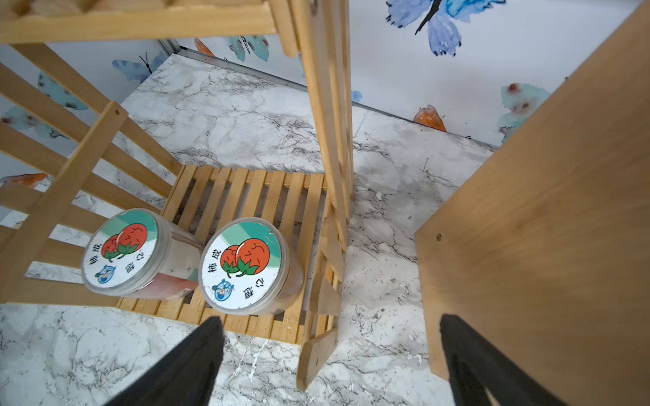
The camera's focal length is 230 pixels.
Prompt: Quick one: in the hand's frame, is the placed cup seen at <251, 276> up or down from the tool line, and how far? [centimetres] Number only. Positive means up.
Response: -5.9

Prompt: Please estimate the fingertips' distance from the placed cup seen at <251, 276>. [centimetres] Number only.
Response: 12.8

